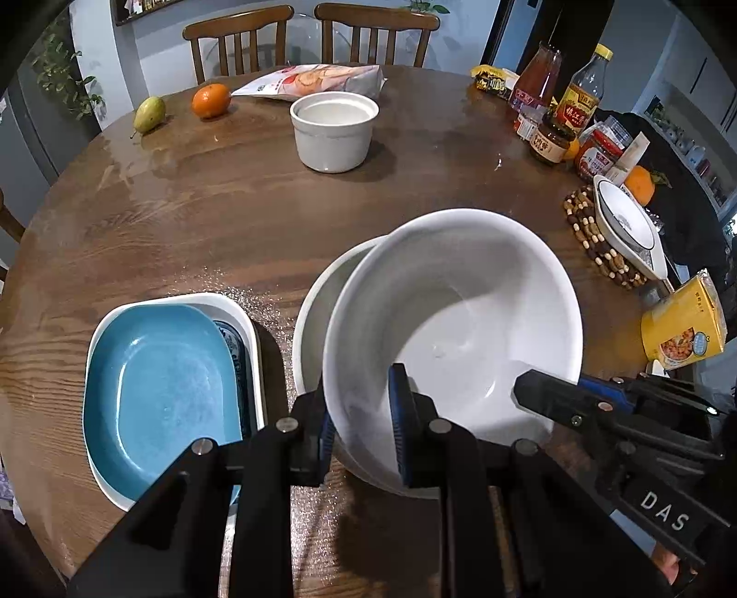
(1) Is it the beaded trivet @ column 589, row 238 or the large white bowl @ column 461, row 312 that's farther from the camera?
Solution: the beaded trivet
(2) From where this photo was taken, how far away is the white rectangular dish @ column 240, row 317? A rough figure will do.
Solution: 162 millimetres
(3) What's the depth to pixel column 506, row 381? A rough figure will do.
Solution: 134 millimetres
